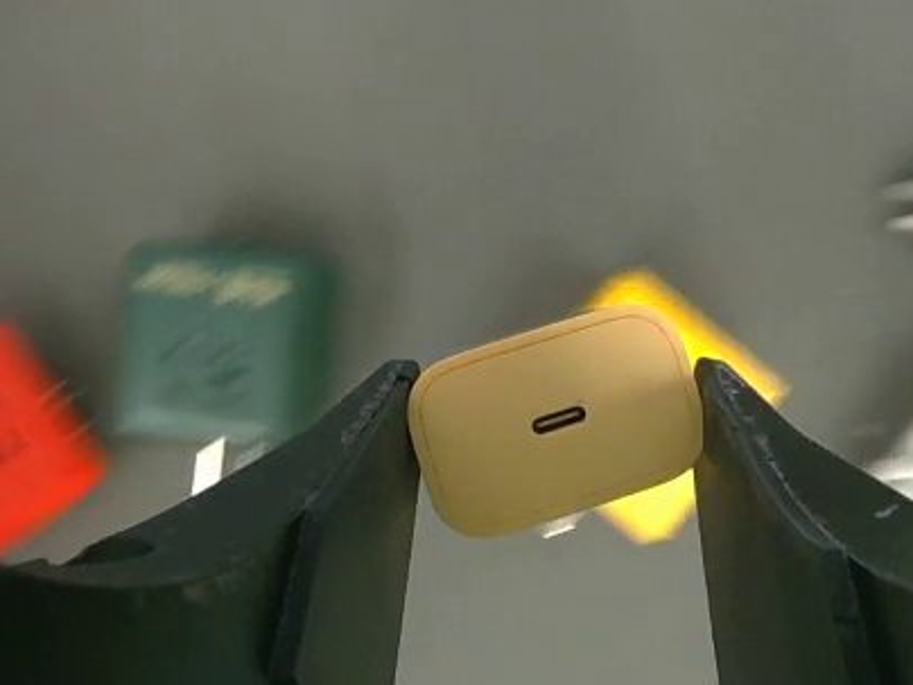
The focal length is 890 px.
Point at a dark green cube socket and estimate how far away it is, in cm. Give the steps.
Location: (227, 353)
Opposite edges: (122, 338), (334, 353)
Size in the image = √((334 − 122)² + (353 − 338)²) = 213 px
Actual size ≈ 6.1 cm
Distance = focal length × actual size / size in the image = 890 × 6.1 / 213 = 25.5 cm
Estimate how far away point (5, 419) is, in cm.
25.9
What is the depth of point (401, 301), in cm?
31.4
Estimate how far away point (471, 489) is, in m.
0.125
